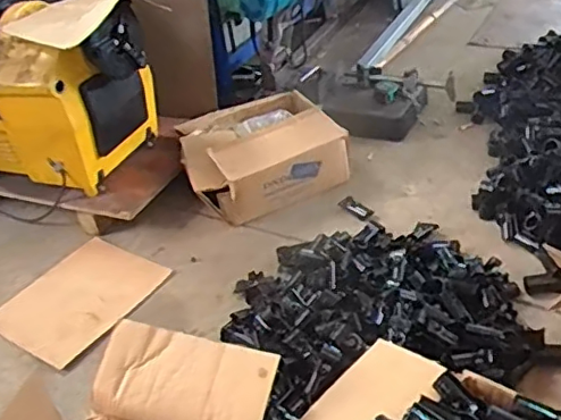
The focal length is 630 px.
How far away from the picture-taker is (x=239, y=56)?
2.021m

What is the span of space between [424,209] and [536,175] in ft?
0.828

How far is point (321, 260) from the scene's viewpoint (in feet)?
3.992

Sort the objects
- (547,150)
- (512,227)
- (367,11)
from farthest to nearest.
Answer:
(367,11)
(547,150)
(512,227)

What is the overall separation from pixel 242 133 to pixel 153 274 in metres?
0.393

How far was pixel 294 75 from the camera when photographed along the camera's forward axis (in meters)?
1.941

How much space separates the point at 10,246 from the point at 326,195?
0.778 metres

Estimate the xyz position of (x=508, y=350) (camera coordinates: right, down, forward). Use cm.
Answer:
(35.8, 22.0, 100.3)

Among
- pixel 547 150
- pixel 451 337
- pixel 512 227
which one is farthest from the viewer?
pixel 547 150

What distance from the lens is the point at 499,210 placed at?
1306 millimetres

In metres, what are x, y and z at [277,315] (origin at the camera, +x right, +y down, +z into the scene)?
(-0.005, 0.181, 1.110)

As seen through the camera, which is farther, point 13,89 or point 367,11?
point 367,11

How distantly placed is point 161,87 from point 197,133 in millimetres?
221

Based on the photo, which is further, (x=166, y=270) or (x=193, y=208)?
(x=193, y=208)

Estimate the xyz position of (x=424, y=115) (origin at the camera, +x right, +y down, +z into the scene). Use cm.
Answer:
(40.4, -26.7, 175.9)

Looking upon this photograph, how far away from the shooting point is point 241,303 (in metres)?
1.251

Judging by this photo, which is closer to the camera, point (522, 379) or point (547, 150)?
point (522, 379)

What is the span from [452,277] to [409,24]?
53.65 inches

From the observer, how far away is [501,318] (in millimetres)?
1087

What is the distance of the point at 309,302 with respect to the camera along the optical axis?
44.20 inches

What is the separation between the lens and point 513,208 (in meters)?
1.276

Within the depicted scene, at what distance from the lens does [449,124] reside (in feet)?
5.857

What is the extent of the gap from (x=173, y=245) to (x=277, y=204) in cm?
25.6
